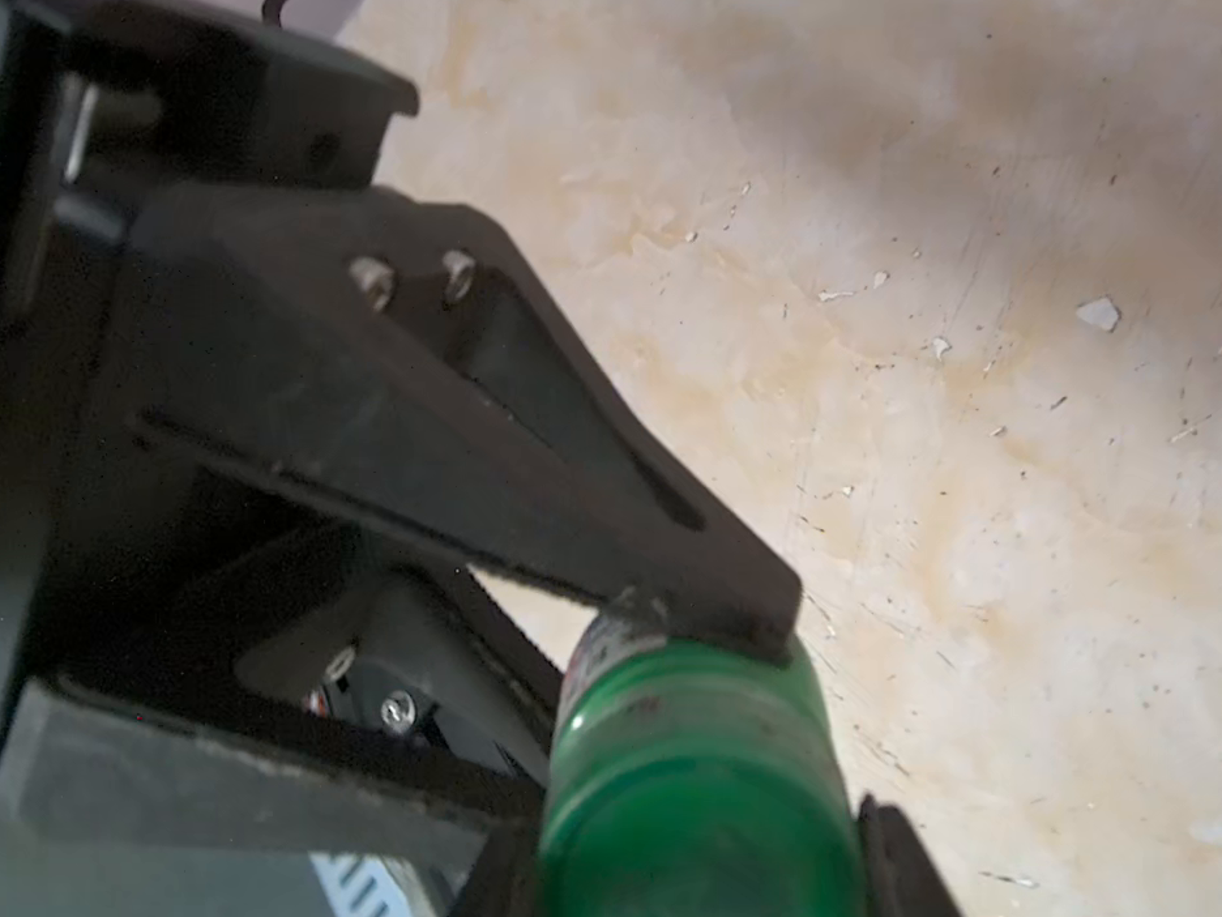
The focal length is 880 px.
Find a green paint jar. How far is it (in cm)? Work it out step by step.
Location: (704, 874)
Edge pixels: (544, 817), (860, 861)
Apparent size = sqrt((860 - 544)**2 + (861 - 817)**2) = 319 px
Physical size ~ 3.1 cm
Depth = focal length * physical size / apparent size = 880 * 3.1 / 319 = 8.6 cm
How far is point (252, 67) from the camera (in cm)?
10.7
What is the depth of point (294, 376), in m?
0.09
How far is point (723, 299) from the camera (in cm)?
38.2
